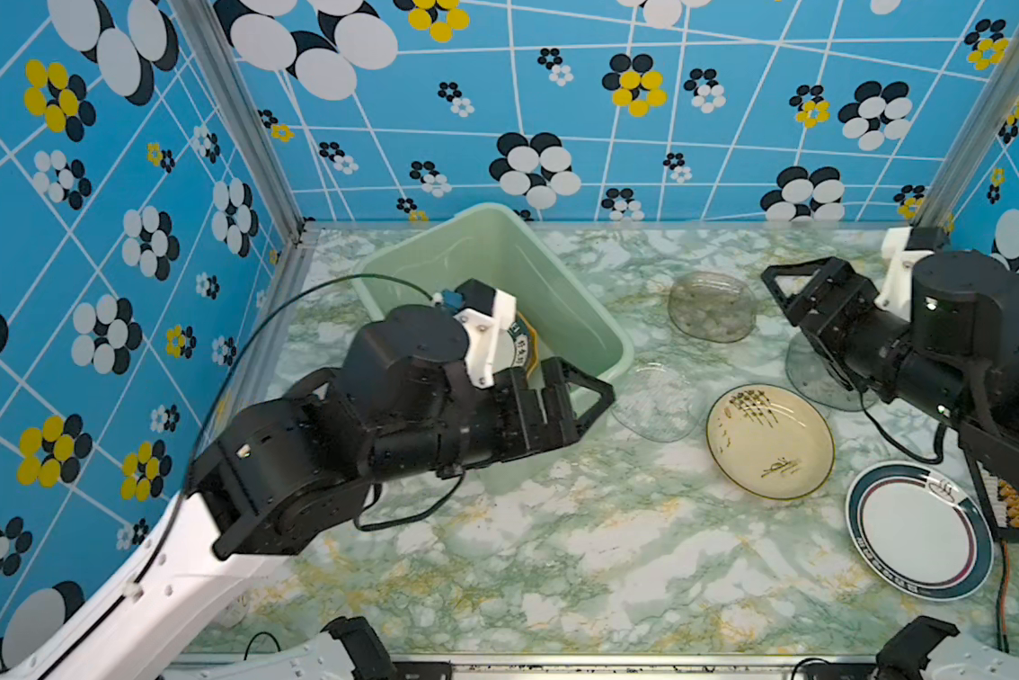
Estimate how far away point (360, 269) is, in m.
0.918
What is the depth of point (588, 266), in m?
1.170
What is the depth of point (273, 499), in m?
0.371
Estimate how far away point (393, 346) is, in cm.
39.5
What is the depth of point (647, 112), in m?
1.104
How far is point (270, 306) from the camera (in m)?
1.177
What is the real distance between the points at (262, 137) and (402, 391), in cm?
86.7
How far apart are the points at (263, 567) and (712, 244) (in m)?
0.955
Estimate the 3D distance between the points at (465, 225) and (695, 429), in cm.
44.9
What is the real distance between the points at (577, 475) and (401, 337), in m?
0.583
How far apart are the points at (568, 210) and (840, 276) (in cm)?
74.4
